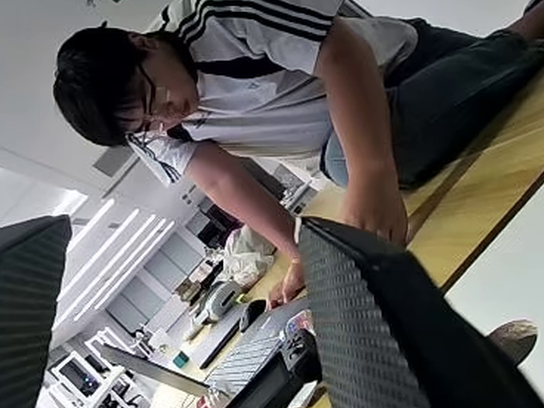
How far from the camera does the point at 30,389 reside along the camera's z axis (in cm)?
7.3

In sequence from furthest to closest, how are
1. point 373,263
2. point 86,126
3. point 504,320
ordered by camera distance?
point 86,126 → point 504,320 → point 373,263

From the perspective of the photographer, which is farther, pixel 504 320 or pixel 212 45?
pixel 212 45

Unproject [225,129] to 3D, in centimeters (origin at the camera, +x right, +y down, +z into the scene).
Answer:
(-10.6, -16.9, 100.8)

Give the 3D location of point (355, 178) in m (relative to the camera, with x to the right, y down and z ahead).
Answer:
(0.128, -0.041, 0.735)

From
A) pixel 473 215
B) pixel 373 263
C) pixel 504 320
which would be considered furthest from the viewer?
pixel 473 215

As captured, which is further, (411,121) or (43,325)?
(411,121)

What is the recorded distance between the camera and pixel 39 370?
7.7 cm

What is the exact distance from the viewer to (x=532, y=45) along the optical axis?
33.68 inches

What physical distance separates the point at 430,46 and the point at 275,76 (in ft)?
1.346

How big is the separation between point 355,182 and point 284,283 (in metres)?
0.380

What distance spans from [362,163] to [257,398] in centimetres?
38.4

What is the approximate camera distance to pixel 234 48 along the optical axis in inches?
34.18

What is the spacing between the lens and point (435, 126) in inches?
32.15

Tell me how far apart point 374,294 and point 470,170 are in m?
0.684

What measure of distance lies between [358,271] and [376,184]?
2.160ft

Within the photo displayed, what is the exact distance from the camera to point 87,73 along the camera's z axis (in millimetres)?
760

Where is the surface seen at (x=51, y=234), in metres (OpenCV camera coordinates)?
(-0.044, 0.006, 0.083)

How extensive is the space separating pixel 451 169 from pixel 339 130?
18.4 cm

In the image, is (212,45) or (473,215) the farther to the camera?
(212,45)

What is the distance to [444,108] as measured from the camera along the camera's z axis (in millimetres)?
817

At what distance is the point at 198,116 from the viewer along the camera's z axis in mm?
979

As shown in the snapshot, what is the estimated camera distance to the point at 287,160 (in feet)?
3.762
